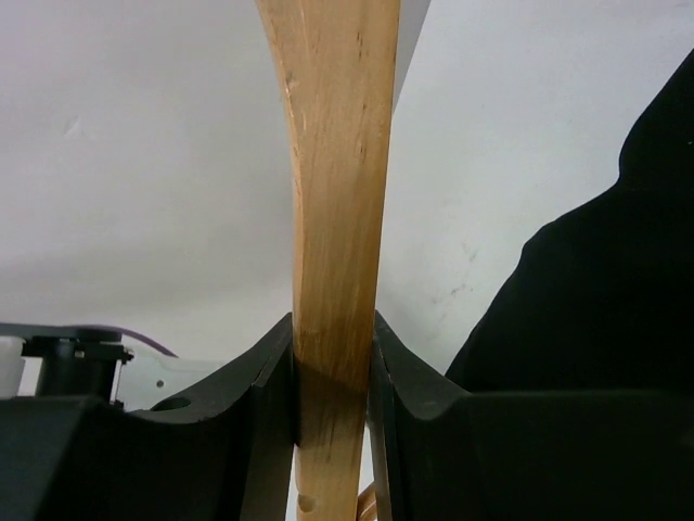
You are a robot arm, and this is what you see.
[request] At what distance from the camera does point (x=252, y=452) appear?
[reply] About 0.071 metres
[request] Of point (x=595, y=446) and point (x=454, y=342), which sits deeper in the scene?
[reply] Point (x=454, y=342)
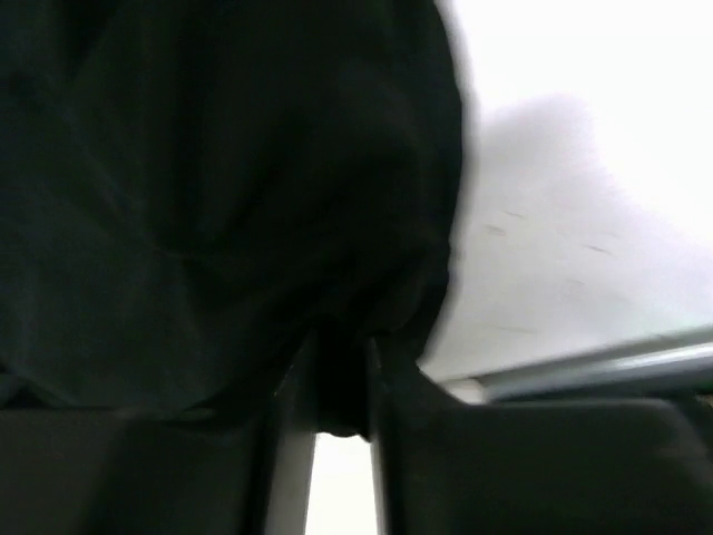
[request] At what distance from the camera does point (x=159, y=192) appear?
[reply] About 0.174 metres
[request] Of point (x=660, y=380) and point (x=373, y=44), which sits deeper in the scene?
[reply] Point (x=660, y=380)
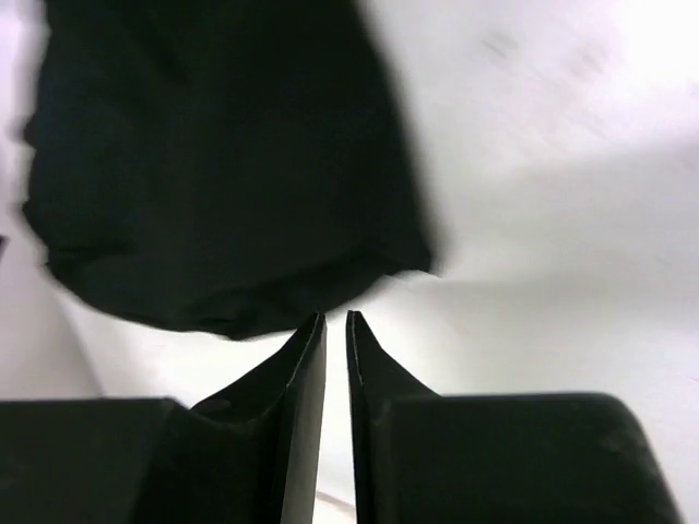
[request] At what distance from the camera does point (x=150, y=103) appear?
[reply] About 0.283 metres
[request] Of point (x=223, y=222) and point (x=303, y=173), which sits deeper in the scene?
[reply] Point (x=223, y=222)
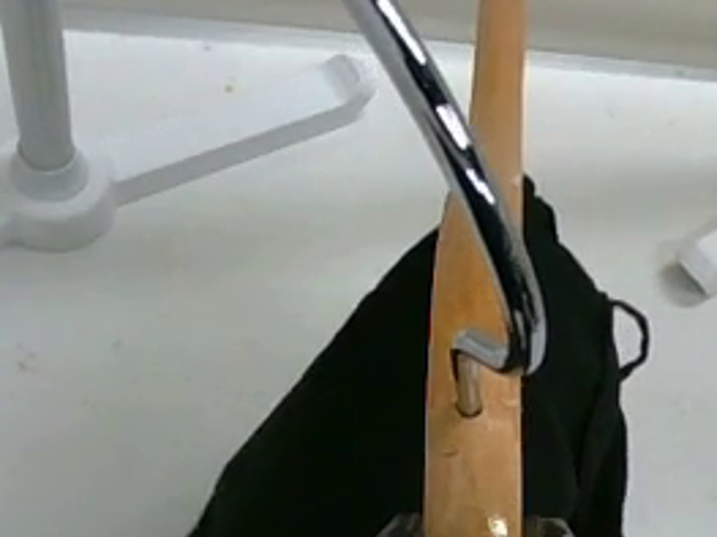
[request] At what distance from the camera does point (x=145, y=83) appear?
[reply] About 0.638 metres
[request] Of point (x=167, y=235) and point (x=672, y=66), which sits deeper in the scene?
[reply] Point (x=672, y=66)
